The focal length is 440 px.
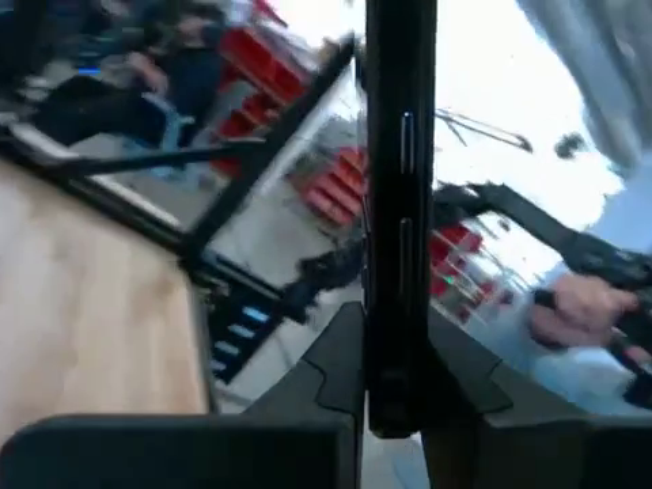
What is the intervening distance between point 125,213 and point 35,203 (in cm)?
14.0

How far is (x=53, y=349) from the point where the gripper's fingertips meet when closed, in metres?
0.39

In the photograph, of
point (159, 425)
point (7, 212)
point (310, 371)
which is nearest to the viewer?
point (159, 425)

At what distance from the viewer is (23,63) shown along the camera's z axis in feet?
1.93

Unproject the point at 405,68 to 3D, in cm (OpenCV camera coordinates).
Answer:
(1.3, -2.9, 7.2)

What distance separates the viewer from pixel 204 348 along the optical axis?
579 millimetres

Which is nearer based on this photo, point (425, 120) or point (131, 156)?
point (425, 120)

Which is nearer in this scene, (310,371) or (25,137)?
(310,371)

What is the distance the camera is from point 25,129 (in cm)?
63.9

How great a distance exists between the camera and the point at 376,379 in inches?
3.39

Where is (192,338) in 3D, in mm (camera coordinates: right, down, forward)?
(-173, 123, 575)

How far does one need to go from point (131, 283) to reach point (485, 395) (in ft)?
1.93

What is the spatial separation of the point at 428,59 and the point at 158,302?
1.902ft

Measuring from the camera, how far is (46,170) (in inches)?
25.36

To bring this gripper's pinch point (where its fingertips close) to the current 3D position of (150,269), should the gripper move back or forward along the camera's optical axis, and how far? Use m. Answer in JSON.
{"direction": "forward", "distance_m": 0.543}

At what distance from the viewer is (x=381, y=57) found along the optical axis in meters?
0.07

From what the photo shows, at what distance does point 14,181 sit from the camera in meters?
0.58

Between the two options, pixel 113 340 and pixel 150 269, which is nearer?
pixel 113 340

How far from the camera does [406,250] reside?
0.08 metres

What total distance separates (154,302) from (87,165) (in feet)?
0.80

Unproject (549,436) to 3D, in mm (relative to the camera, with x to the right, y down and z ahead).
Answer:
(23, 20, 44)

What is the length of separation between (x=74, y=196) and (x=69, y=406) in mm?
411

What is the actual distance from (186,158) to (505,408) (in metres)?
0.69

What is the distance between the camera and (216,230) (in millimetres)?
747

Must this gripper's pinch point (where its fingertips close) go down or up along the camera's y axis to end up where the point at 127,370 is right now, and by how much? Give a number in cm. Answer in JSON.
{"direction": "down", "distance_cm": 10.5}

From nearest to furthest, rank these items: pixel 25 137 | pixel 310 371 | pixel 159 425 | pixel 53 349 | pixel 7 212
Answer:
pixel 159 425
pixel 310 371
pixel 53 349
pixel 7 212
pixel 25 137

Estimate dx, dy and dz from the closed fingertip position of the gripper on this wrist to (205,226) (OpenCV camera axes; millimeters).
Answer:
(-215, -51, 637)
